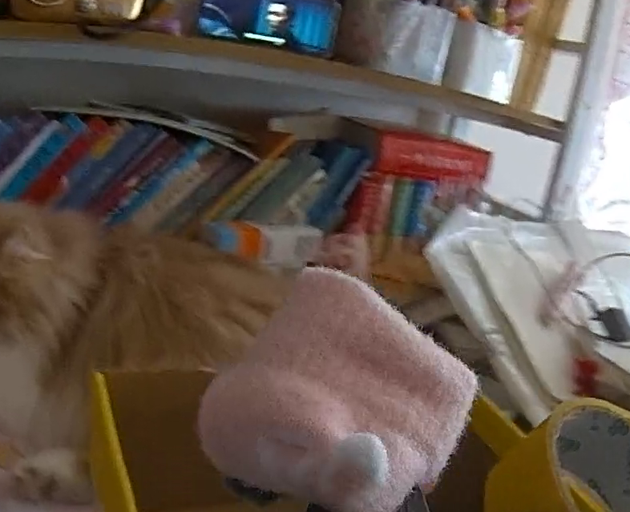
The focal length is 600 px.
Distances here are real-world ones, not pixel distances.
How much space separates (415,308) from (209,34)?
15.40 inches

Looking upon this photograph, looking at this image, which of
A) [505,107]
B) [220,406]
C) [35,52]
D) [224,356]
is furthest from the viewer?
[505,107]

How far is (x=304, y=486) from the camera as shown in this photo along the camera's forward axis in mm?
112

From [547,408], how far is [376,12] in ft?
1.55

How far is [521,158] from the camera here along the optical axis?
97.4 cm

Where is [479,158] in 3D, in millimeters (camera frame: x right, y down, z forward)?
(253, -157, 904)

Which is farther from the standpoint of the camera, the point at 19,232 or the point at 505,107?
the point at 505,107

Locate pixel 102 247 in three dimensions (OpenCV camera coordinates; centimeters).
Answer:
(-18.5, -1.1, 50.1)

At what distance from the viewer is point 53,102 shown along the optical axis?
731 millimetres

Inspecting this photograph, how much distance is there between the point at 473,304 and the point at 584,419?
41.7cm

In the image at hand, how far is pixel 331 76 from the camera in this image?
65.1 centimetres

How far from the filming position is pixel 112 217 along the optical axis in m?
0.66

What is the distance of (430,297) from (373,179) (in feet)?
0.65

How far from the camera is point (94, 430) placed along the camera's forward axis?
11.62 inches

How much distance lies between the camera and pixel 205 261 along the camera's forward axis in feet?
1.67

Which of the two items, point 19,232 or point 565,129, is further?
point 565,129

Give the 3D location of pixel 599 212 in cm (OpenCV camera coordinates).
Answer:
(70.0, -12.6, 137.3)

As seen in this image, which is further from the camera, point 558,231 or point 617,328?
point 558,231

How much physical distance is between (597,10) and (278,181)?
53.0 centimetres

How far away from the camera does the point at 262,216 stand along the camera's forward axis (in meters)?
0.74

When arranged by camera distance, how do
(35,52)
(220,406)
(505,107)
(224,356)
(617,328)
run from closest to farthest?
(220,406), (224,356), (35,52), (617,328), (505,107)

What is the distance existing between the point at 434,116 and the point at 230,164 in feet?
1.62

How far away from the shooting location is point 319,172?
30.25 inches
